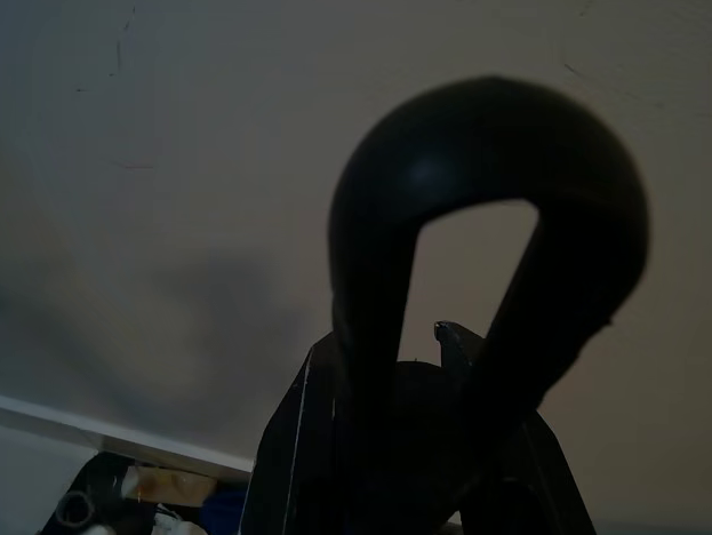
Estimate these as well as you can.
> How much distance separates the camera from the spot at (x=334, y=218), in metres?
roughly 0.061 metres
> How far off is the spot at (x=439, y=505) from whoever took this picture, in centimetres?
roughly 6.8 centimetres
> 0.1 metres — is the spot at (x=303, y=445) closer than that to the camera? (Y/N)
Y
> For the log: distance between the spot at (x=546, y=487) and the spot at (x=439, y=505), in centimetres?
roughly 1.6 centimetres
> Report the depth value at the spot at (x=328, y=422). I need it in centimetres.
roughly 7.4 centimetres
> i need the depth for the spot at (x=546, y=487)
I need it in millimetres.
roughly 67 millimetres
